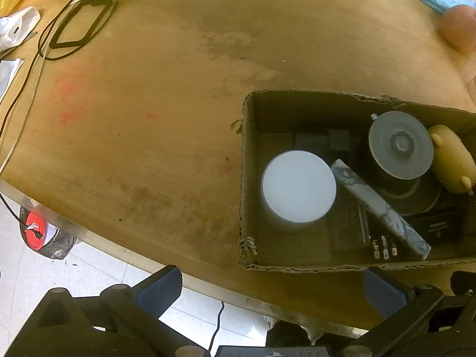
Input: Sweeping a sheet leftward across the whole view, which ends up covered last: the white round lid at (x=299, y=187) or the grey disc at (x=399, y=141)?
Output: The white round lid
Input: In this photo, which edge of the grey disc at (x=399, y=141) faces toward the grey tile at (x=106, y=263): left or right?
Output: Left
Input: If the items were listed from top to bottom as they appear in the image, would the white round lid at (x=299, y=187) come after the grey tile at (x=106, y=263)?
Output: No
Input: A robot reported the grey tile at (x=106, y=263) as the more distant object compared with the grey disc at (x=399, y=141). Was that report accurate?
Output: Yes
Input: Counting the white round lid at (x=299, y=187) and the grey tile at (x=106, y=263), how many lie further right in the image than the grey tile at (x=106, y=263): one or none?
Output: One
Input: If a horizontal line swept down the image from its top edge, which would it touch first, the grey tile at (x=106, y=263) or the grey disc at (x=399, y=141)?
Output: The grey disc
